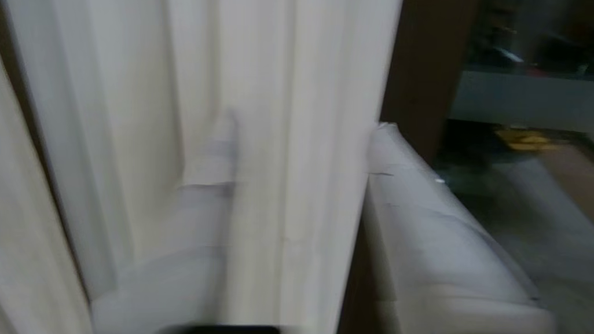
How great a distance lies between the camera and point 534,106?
0.537 m

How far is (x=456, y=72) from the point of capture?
19.56 inches

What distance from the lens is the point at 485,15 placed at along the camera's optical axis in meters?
0.476

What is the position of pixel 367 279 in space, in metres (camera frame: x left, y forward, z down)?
(-0.129, 0.713, 0.210)

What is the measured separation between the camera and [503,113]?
1.781 feet

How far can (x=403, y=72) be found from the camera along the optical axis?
19.70 inches

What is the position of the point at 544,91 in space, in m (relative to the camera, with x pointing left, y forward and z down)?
(-0.331, 0.525, -0.101)

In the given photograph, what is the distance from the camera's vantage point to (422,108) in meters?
0.524

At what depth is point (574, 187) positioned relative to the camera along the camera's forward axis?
190.1 centimetres

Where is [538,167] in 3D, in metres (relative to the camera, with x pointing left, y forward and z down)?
(-1.217, 1.982, 0.000)

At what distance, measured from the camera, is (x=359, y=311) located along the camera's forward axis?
76.1 centimetres

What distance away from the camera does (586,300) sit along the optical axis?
1.803 meters
